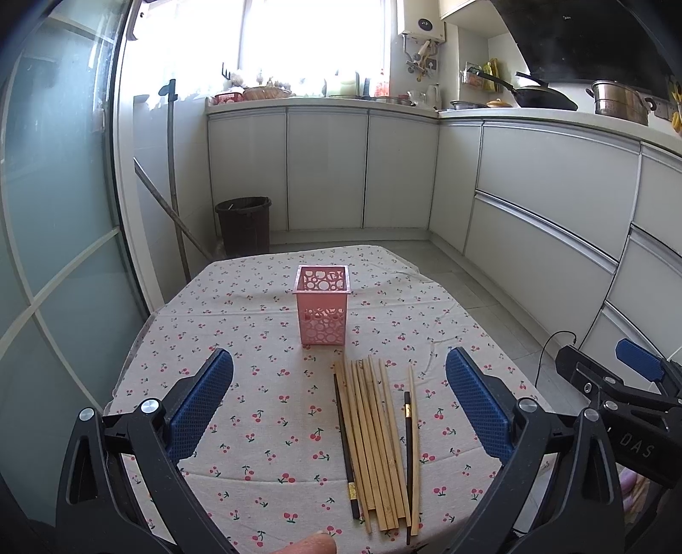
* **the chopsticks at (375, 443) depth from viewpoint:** 24.9 cm
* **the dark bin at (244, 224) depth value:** 103.0 cm
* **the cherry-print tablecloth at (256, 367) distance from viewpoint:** 34.9 cm
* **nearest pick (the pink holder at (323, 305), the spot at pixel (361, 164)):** the pink holder at (323, 305)
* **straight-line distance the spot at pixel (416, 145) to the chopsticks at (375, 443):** 138.5 cm
